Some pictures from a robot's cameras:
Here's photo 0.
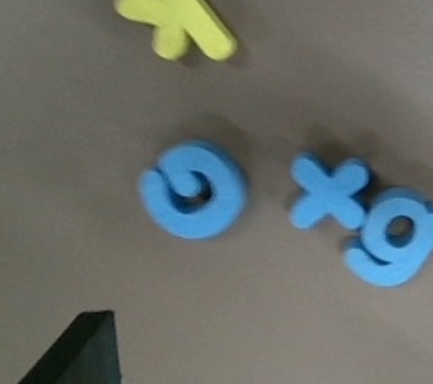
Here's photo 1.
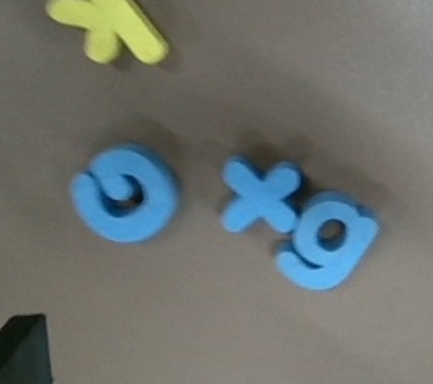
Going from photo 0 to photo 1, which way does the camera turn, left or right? right
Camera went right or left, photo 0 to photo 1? right
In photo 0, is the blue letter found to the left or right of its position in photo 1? right
